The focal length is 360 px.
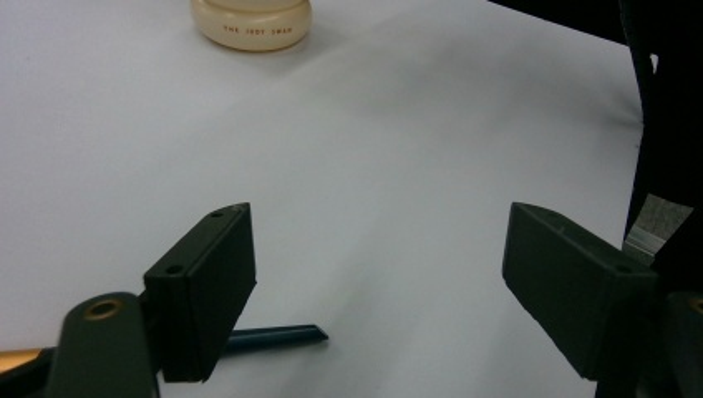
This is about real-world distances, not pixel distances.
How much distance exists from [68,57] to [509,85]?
35.8 cm

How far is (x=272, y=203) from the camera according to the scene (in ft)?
0.659

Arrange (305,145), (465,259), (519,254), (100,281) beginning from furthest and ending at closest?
(305,145) → (465,259) → (100,281) → (519,254)

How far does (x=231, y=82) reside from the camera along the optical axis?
270mm

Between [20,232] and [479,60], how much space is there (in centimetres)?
36.8

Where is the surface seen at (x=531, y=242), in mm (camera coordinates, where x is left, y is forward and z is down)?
(-45, 90, 11)

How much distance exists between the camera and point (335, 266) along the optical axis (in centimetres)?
18.0

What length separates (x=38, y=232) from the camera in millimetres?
168

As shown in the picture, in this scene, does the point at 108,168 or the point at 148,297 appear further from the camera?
the point at 108,168

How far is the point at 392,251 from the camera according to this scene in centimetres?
19.1

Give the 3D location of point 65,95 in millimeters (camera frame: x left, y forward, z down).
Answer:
(188, 234, -68)

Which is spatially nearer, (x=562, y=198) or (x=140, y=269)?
(x=140, y=269)

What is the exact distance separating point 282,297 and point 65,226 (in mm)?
111

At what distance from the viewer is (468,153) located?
0.255m

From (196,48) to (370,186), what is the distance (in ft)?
0.642

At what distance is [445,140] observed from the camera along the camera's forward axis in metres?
0.262

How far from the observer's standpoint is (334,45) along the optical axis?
0.330 meters

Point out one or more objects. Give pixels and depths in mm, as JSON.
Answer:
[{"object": "slim dark pointed stick", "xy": [277, 337], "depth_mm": 147}, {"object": "cream holder", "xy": [251, 24], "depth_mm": 276}, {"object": "white table sheet", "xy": [373, 166], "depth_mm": 232}]
